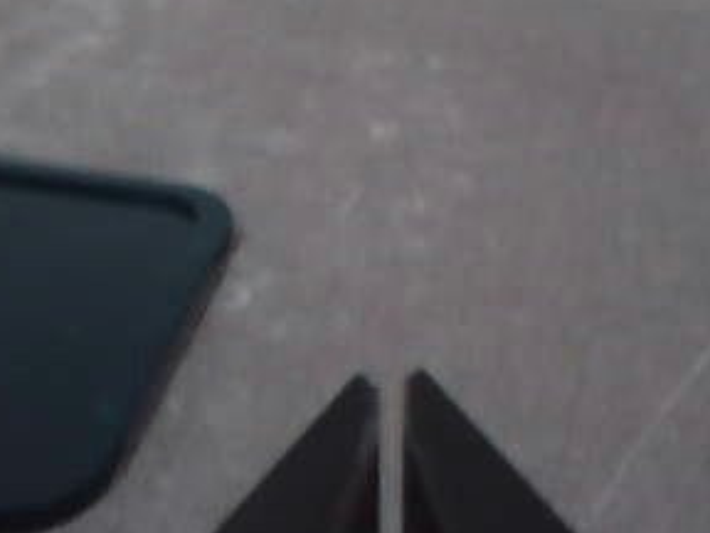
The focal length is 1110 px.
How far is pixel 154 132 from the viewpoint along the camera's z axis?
458 millimetres

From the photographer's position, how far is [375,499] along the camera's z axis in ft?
0.369

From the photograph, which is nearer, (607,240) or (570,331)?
(570,331)

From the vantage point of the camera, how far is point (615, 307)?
0.385 meters

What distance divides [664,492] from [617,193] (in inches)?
6.47

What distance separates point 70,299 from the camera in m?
0.358

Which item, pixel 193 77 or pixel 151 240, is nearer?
pixel 151 240

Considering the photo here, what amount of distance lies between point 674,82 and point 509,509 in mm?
492

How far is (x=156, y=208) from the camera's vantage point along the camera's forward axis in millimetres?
406

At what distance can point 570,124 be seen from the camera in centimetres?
50.1

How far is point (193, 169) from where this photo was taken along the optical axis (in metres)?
0.436

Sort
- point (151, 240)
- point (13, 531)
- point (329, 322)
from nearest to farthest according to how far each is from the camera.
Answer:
1. point (13, 531)
2. point (329, 322)
3. point (151, 240)

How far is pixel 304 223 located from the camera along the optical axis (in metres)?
0.411

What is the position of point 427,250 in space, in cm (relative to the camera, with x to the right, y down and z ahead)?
(2.6, -0.6, 40.4)

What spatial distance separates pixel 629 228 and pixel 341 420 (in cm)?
33.7

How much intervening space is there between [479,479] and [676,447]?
24.9cm

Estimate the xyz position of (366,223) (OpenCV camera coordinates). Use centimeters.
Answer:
(0.4, -1.6, 41.5)

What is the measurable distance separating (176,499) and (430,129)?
0.235 metres

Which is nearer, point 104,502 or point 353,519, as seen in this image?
point 353,519

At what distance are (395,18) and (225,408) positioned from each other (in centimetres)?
31.9

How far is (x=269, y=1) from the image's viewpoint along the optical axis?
592 mm

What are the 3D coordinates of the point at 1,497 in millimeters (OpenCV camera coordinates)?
(-87, 56, 285)

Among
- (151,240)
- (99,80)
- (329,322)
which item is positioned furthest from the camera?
(99,80)
